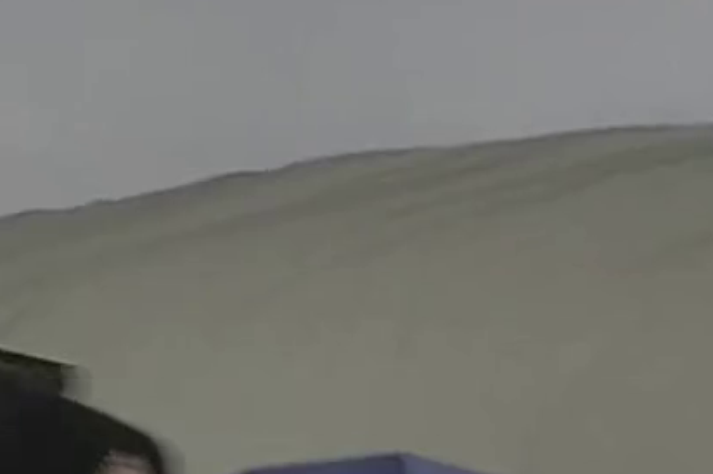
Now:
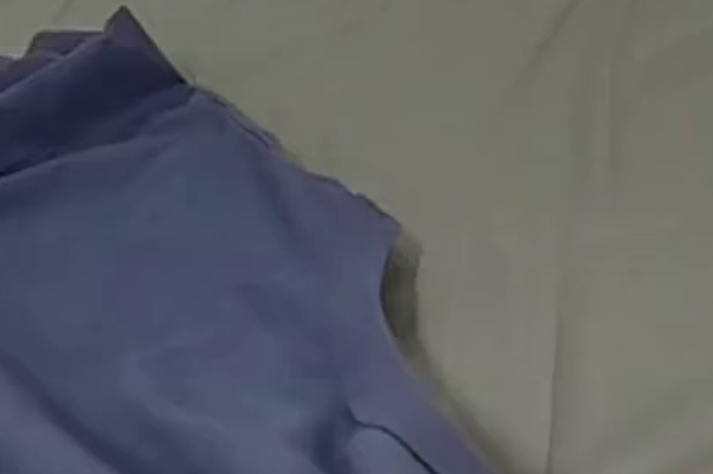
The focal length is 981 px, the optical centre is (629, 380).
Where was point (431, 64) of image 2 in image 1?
out of view
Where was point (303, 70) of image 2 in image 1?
[613, 377]
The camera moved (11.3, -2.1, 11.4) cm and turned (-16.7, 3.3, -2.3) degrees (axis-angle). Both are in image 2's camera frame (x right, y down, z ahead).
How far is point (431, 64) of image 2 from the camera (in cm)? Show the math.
Match in image 1: out of view, so can't triangulate
Estimated depth: about 42.2 cm
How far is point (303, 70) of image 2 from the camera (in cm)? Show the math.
Match in image 1: (613, 377)
Lens distortion: too large to triangulate
Estimated depth: about 42.6 cm
